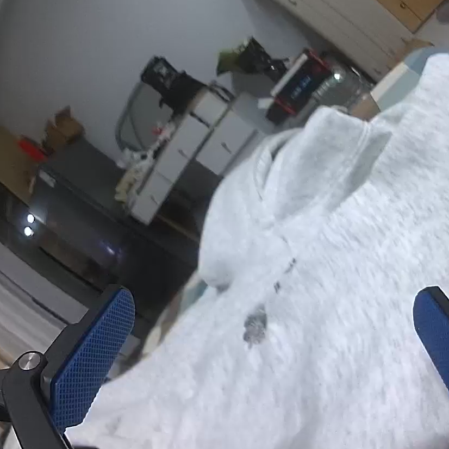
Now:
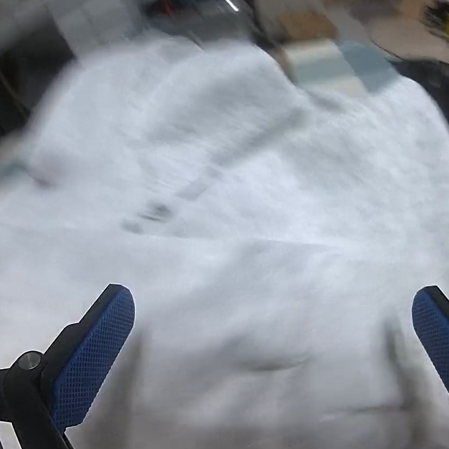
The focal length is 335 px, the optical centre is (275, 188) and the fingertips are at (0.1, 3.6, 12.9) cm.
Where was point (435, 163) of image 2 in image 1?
out of view
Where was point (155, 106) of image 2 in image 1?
[273, 191]
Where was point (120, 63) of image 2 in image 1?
[242, 170]
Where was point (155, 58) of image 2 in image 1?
[263, 154]
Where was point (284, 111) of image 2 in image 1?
[360, 144]
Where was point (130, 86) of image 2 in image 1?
[252, 184]
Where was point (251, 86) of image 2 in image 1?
[329, 139]
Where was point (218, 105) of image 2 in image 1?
[314, 166]
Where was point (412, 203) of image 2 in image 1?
out of view
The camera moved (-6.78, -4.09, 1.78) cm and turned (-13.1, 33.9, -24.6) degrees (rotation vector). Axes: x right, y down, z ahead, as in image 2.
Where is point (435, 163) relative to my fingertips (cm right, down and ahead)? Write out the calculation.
In image 1: out of view, so can't triangulate
Depth ≈ 19.0 cm
Right of the camera ≈ 9.9 cm
Down from the camera ≈ -1.6 cm
Offset = (right, down, depth) - fingertips = (9.9, -1.6, 19.0) - (0.1, 3.6, 12.9) = (9.8, -5.2, 6.1) cm
Would the fingertips close on that exact spot? no
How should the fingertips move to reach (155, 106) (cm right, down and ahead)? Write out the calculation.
In image 1: (273, 191)
Lens distortion: too large to triangulate
Depth ≈ 25.0 cm
Right of the camera ≈ -9.6 cm
Down from the camera ≈ -6.6 cm
Offset = (right, down, depth) - fingertips = (-9.6, -6.6, 25.0) - (0.1, 3.6, 12.9) = (-9.7, -10.2, 12.1) cm
Would the fingertips close on that exact spot? no
